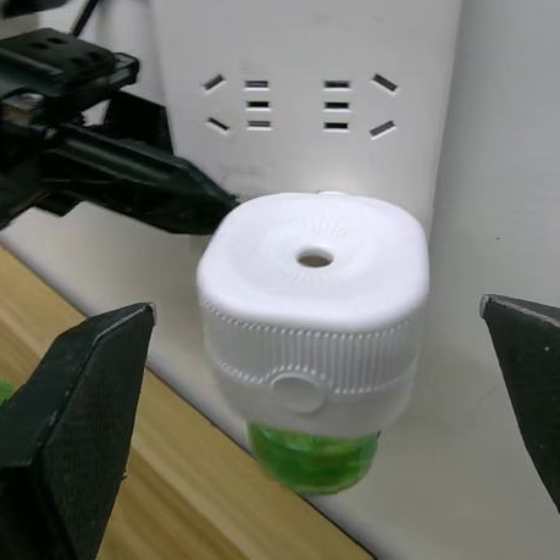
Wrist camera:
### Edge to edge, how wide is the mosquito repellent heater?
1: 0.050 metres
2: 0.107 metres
1: 0.050 metres

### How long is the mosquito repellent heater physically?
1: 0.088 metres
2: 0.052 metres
1: 0.088 metres

